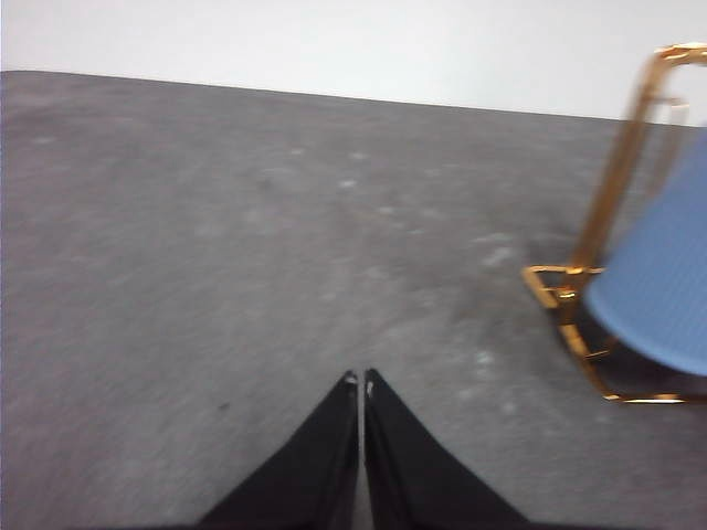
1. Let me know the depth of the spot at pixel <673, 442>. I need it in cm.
That's 26.7 cm.
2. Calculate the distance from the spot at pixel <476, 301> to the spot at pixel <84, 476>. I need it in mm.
It comes to 246 mm.
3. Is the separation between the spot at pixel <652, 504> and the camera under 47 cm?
yes
